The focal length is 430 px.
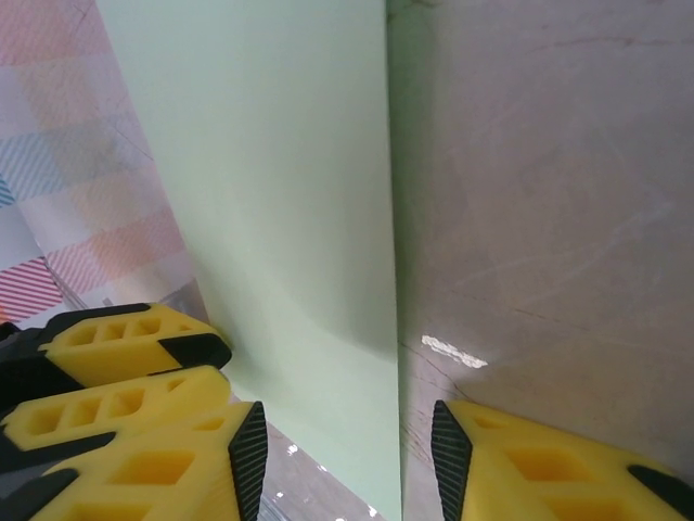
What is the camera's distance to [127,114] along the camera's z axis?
0.500 feet

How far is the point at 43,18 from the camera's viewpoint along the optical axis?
17.1 centimetres

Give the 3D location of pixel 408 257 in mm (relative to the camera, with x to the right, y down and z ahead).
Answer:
(13, -1, 82)

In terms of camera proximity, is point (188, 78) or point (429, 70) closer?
point (429, 70)

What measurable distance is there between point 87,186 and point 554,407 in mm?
258

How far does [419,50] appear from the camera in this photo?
0.062 metres

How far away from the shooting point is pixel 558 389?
70mm

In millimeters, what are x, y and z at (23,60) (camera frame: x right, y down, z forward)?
(-168, -107, 223)

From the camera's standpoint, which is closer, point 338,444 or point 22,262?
point 338,444

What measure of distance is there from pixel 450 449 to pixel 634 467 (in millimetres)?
29

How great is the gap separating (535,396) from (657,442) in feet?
0.058

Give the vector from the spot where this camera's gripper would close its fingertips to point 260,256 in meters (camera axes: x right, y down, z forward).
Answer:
(-0.025, -0.037, 0.030)

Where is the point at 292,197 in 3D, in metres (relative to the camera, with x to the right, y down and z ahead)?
(-0.011, -0.015, 0.098)

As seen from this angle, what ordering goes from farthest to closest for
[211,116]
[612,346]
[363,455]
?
[363,455] > [211,116] > [612,346]

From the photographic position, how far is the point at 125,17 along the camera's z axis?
0.393 ft

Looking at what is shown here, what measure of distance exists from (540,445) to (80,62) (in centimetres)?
19.6

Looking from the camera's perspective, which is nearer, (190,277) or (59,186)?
(190,277)

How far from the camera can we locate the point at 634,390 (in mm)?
61

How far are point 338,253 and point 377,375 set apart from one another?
0.110 ft

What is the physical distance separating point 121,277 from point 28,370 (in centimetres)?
13.5

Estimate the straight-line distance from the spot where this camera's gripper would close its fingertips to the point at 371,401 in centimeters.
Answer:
2.3

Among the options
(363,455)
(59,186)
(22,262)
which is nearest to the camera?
(363,455)

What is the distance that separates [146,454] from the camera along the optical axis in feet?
0.226

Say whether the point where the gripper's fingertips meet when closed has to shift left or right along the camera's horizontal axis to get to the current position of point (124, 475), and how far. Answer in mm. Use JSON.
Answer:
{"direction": "left", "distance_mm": 35}

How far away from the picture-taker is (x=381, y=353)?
0.101 m

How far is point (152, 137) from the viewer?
0.471 feet

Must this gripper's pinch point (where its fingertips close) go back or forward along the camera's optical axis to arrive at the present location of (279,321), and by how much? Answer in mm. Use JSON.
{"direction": "forward", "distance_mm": 41}
